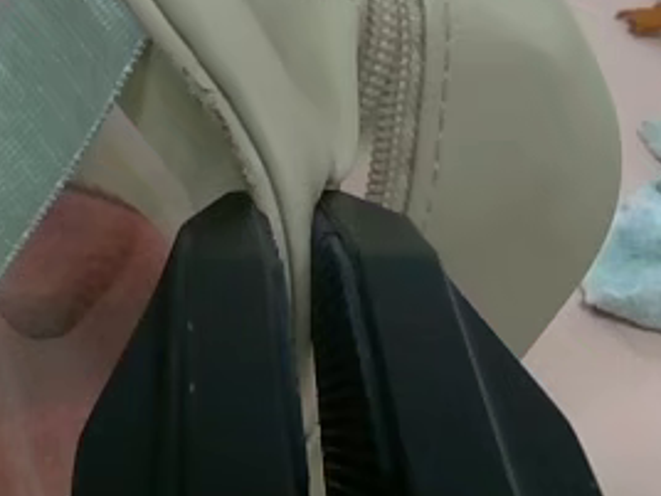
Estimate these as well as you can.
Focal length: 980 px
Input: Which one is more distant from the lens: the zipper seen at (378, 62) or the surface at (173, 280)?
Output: zipper seen at (378, 62)
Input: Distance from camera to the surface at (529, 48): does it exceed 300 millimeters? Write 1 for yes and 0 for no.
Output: 0
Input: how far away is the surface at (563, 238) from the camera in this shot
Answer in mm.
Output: 147
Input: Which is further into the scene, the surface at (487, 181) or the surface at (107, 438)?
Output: surface at (487, 181)
